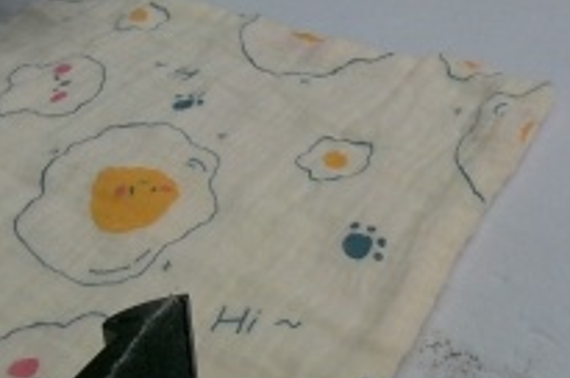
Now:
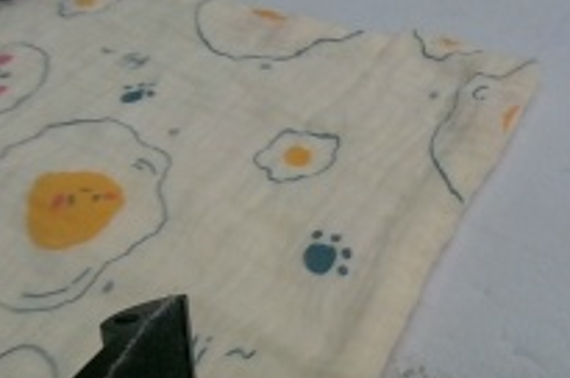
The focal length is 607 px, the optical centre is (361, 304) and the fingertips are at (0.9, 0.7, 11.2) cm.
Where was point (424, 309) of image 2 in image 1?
[450, 292]
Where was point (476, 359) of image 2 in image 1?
[496, 335]
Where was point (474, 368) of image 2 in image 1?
[494, 341]
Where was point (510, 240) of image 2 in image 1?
[526, 235]
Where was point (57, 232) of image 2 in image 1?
[118, 218]
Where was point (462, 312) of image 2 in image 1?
[484, 295]
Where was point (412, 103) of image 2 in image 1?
[438, 117]
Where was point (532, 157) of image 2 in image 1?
[547, 165]
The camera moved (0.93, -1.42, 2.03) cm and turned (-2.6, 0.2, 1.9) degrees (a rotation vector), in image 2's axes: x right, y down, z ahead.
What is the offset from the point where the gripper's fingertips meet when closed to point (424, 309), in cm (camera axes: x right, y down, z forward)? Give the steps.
Same point in image 1: (450, 292)
Lens distortion: small
With the camera's turn undone = (450, 292) rotated by (2.6, -0.2, -1.9) degrees = (447, 262)
Parallax in y = 262 - 309 = -47 px
Pixels from centre = 262 - 304 = -42 px
Depth = (focal length × move down - pixels from centre × move ahead) / parallax = (607 × (-1.42) - (-42) × 2.03) / (-47) = (-861.94 - (-85.26)) / (-47) = -776.68 / (-47) = 16.5 cm
Right of the camera = (x - centre x) × depth / focal length = (424 - 361) × 16.5 / 607 = 1.7 cm
Down from the camera = (y - centre y) × depth / focal length = (309 - 304) × 16.5 / 607 = 0.1 cm
Offset = (right, down, depth) - fingertips = (1.7, 0.1, 16.5) - (0.9, 0.7, 11.2) = (0.8, -0.6, 5.3) cm
Would closing now pinch that exact spot? no
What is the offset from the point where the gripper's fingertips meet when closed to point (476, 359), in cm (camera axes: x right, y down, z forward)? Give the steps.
Same point in image 1: (496, 335)
Lens distortion: small
With the camera's turn undone = (496, 335) rotated by (2.6, -0.2, -1.9) degrees = (494, 303)
Parallax in y = 303 - 359 = -56 px
Pixels from centre = 303 - 304 = -1 px
Depth = (focal length × move down - pixels from centre × move ahead) / parallax = (607 × (-1.42) - (-1) × 2.03) / (-56) = (-861.94 - (-2.03)) / (-56) = -859.91 / (-56) = 15.4 cm
Right of the camera = (x - centre x) × depth / focal length = (476 - 361) × 15.4 / 607 = 2.9 cm
Down from the camera = (y - centre y) × depth / focal length = (359 - 304) × 15.4 / 607 = 1.4 cm
Offset = (right, down, depth) - fingertips = (2.9, 1.4, 15.4) - (0.9, 0.7, 11.2) = (2.0, 0.7, 4.2) cm
Would closing now pinch that exact spot? no
